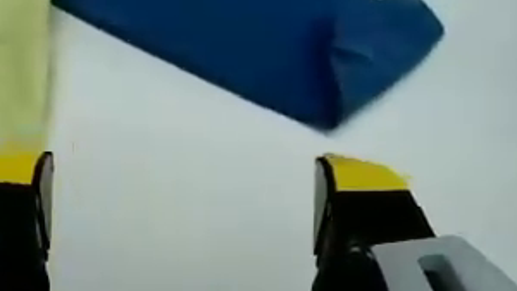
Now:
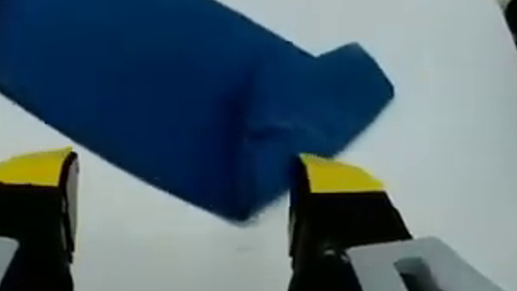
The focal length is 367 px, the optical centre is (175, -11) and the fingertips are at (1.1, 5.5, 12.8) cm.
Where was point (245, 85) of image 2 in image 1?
[322, 19]
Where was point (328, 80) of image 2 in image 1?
[389, 18]
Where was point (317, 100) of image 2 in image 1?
[382, 33]
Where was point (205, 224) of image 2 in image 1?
[297, 134]
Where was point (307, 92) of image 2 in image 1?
[373, 26]
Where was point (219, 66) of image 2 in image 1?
[299, 3]
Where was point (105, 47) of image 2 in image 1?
out of view
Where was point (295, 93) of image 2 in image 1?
[364, 27]
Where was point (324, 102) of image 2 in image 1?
[387, 35]
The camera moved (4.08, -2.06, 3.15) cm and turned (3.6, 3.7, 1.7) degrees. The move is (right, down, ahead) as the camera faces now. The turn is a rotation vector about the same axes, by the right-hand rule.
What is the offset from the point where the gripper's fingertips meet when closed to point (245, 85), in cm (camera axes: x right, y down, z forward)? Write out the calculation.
Match in image 1: (322, 19)
Lens distortion: too large to triangulate
Depth by eye ≈ 18.4 cm
Right of the camera ≈ 3.7 cm
Down from the camera ≈ 5.0 cm
Offset = (right, down, depth) - fingertips = (3.7, 5.0, 18.4) - (1.1, 5.5, 12.8) = (2.6, -0.5, 5.6) cm
Between the fingers? no
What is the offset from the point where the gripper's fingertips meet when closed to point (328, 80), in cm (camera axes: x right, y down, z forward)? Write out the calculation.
Match in image 1: (389, 18)
Lens distortion: too large to triangulate
Depth by eye ≈ 17.2 cm
Right of the camera ≈ 7.8 cm
Down from the camera ≈ 4.7 cm
Offset = (right, down, depth) - fingertips = (7.8, 4.7, 17.2) - (1.1, 5.5, 12.8) = (6.7, -0.8, 4.4) cm
Between the fingers? no
